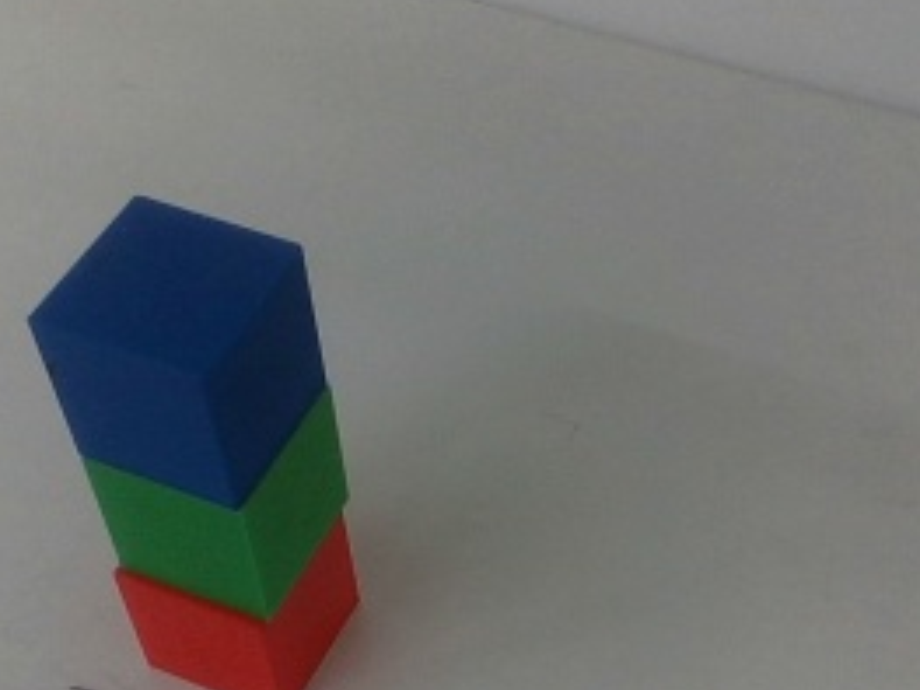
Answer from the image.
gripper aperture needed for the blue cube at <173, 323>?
Approx. 7.2 cm
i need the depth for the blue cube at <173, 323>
Approx. 36.7 cm
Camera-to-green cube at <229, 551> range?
Approx. 41.9 cm
